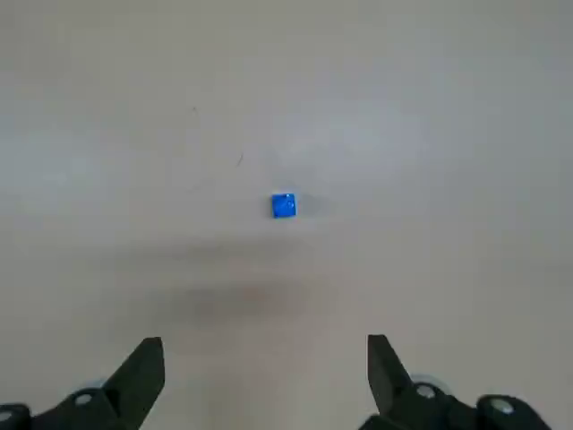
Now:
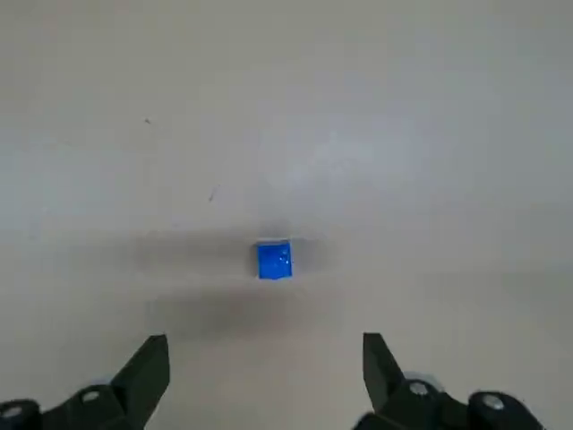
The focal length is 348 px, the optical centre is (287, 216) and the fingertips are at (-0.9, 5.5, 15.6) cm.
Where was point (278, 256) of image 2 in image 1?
[286, 201]
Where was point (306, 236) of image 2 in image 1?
[307, 191]
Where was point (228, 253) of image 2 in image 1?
[250, 202]
